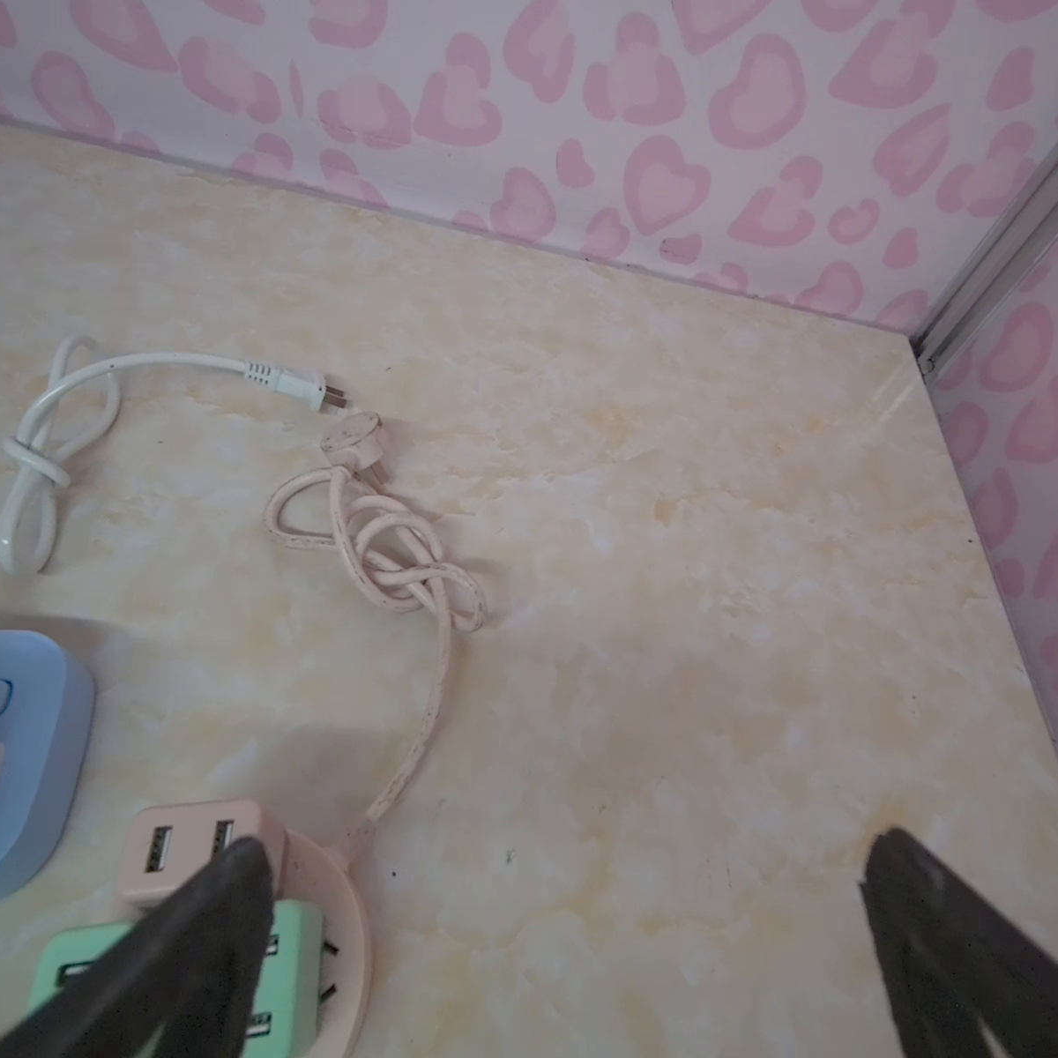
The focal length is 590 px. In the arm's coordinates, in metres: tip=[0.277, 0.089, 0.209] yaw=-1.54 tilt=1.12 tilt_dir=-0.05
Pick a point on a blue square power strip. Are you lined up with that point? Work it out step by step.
Blue square power strip: pixel (8, 681)
Going straight down, the gripper lands at: (488, 957)
Offset right in the picture ≈ -0.209 m
Offset up in the picture ≈ 0.082 m
Picture right, in the arm's axes = (cos(yaw), sin(yaw)) = (cos(-1.54), sin(-1.54)) = (0.031, -1.000)
Picture up, in the arm's axes = (-sin(yaw), cos(yaw)) = (1.000, 0.031)
Move = offset right * picture right + offset up * picture up = -0.209 * (0.031, -1.000) + 0.082 * (1.000, 0.031) = (0.076, 0.212) m
New position = tip + move = (0.277, 0.089) + (0.076, 0.212) = (0.353, 0.301) m
Distance to move = sqrt(0.076^2 + 0.212^2) = 0.225 m
Lined up (within 0.02 m)? 0.225 >= 0.02, so no
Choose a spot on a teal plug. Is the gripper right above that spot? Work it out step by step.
Teal plug: pixel (284, 1001)
Going straight down, the gripper lands at: (488, 957)
Offset right in the picture ≈ -0.064 m
Offset up in the picture ≈ -0.016 m
Picture right, in the arm's axes = (cos(yaw), sin(yaw)) = (cos(-1.54), sin(-1.54)) = (0.031, -1.000)
Picture up, in the arm's axes = (-sin(yaw), cos(yaw)) = (1.000, 0.031)
Move = offset right * picture right + offset up * picture up = -0.064 * (0.031, -1.000) + (-0.016) * (1.000, 0.031) = (-0.018, 0.064) m
New position = tip + move = (0.277, 0.089) + (-0.018, 0.064) = (0.259, 0.153) m
Distance to move = sqrt((-0.018)^2 + 0.064^2) = 0.066 m
Lined up (within 0.02 m)? 0.066 >= 0.02, so no
